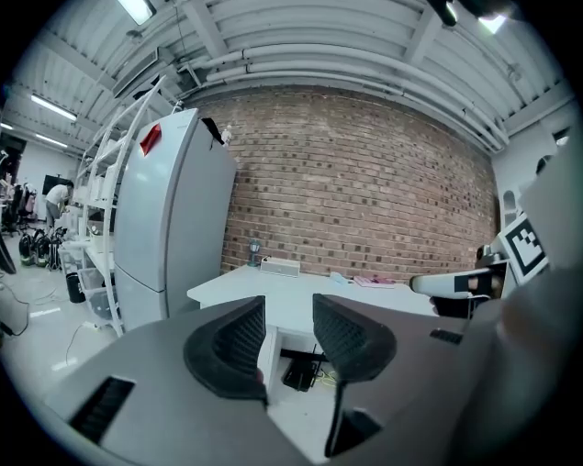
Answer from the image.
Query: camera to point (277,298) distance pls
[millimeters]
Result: About 537 mm.
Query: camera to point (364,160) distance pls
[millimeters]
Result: About 946 mm.
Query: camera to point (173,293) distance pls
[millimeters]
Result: About 520 mm.
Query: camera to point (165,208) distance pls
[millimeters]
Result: About 442 mm.
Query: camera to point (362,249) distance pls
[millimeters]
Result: About 946 mm.
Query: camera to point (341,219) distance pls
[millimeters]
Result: About 962 mm.
